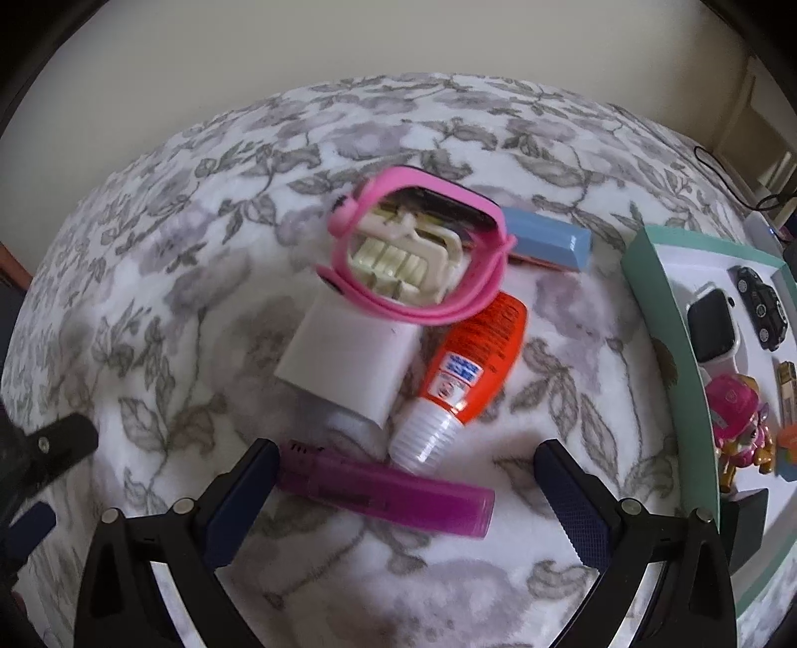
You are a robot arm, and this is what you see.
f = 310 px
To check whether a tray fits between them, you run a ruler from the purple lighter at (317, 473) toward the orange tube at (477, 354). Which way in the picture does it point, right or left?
Right
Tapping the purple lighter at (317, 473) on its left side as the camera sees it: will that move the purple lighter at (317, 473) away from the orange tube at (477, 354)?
No
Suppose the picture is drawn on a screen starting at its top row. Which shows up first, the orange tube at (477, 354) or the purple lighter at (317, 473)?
The orange tube
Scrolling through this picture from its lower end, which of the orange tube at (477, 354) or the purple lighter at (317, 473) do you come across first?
The purple lighter
